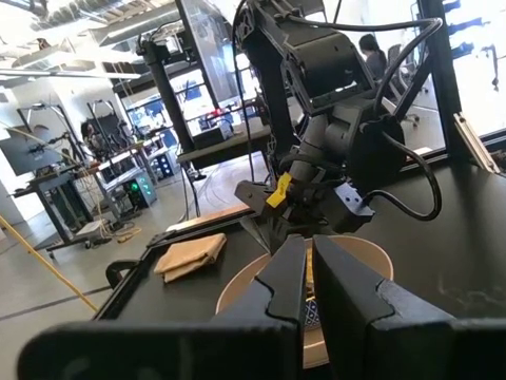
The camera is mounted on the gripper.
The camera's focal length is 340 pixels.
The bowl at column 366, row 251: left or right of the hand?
Right
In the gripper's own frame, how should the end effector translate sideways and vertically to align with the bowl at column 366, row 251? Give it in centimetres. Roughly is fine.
Right 10 centimetres, then down 16 centimetres
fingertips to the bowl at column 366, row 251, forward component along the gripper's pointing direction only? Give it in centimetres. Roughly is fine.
28 centimetres
